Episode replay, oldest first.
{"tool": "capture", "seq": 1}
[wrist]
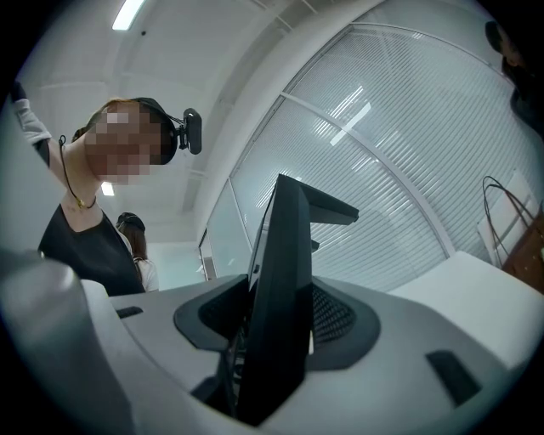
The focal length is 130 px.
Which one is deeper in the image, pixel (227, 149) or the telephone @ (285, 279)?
pixel (227, 149)
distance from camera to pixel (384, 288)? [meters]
~0.414m
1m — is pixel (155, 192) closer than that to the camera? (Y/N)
N
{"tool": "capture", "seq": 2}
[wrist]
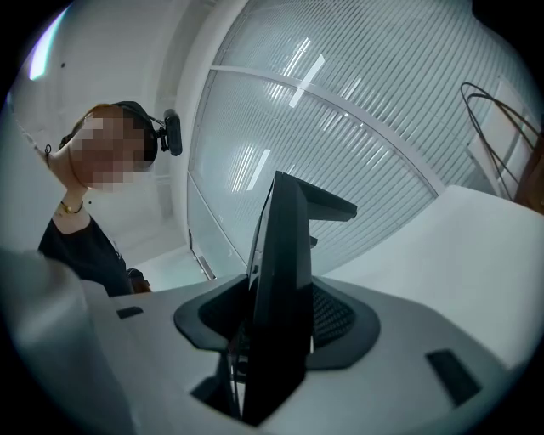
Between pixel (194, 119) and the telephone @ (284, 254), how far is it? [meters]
~1.445m
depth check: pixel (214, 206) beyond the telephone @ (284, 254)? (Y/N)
Y
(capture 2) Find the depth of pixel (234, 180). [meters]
~0.782m
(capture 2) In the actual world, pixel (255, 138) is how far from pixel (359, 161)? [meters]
~0.490m
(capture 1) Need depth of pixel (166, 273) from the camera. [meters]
~2.044m
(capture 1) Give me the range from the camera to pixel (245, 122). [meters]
~1.340m
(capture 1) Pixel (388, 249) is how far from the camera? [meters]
~0.432m
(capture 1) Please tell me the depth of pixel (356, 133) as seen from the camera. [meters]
~0.514m
